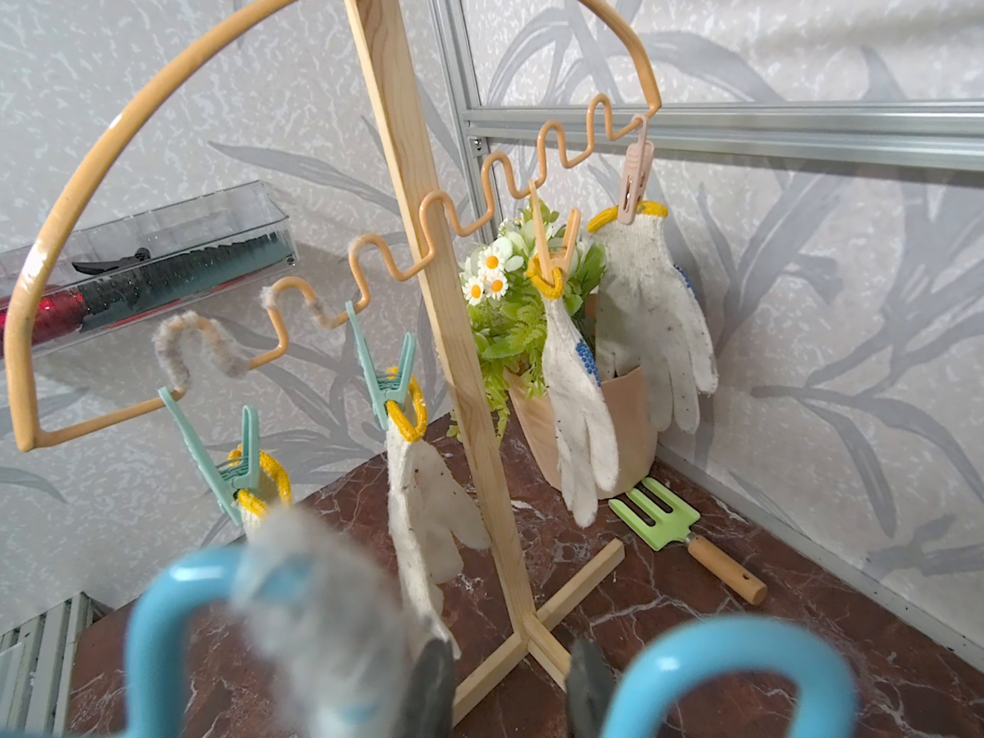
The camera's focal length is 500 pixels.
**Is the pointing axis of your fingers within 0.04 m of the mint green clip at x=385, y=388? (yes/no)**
no

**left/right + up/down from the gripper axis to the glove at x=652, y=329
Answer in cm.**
It's 13.1 cm right and 8.2 cm down.

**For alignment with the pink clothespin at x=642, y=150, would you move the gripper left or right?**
Hmm, right.

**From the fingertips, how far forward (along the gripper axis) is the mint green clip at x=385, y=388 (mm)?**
I'd say 194 mm.

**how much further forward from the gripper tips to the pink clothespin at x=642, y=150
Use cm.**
About 35.0 cm along the axis.

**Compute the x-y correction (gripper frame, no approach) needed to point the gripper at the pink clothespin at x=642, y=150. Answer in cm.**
Go 10.2 cm right and 6.0 cm up.

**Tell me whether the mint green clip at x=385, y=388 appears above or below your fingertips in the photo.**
In the photo, the mint green clip at x=385, y=388 is above the fingertips.

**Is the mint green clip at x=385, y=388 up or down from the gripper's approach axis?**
The gripper should go down.

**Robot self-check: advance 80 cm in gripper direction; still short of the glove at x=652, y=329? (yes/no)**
no

